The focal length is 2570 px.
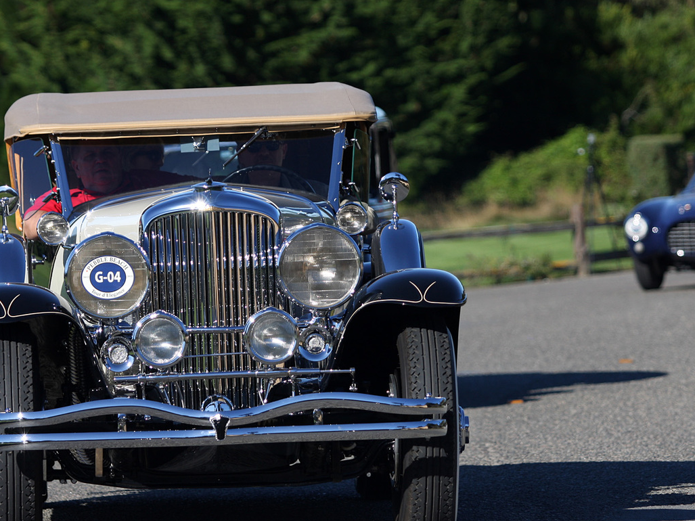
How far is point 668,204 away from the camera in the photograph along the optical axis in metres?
32.2

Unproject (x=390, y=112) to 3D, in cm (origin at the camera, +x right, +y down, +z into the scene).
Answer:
(116, -397, 6913)

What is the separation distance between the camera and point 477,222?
58.8 metres

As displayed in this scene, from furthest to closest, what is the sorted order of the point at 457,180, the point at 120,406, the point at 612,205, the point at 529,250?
the point at 457,180 → the point at 612,205 → the point at 529,250 → the point at 120,406

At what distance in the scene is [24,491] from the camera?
9.85 m

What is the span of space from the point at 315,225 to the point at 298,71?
5498 centimetres

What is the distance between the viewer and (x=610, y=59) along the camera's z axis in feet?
260

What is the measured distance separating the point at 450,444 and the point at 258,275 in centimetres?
110

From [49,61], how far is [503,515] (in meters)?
58.6

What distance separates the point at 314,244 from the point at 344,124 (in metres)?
2.09

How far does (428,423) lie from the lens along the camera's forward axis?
943 centimetres

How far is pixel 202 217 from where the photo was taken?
403 inches

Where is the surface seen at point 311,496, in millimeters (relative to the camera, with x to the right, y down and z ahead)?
(-176, 1157, 12630)

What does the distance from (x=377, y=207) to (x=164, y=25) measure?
4691 cm

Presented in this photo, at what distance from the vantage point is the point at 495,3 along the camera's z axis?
71755mm

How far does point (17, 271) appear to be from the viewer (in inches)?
442

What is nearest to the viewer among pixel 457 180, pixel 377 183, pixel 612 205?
pixel 377 183

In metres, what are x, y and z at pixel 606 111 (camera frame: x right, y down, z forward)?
(7.77, -4.45, 77.17)

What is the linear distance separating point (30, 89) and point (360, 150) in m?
57.2

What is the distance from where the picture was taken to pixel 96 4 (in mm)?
67302

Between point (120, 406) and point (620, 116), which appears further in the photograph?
point (620, 116)

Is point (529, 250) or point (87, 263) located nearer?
point (87, 263)

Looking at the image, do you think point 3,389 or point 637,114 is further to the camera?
point 637,114
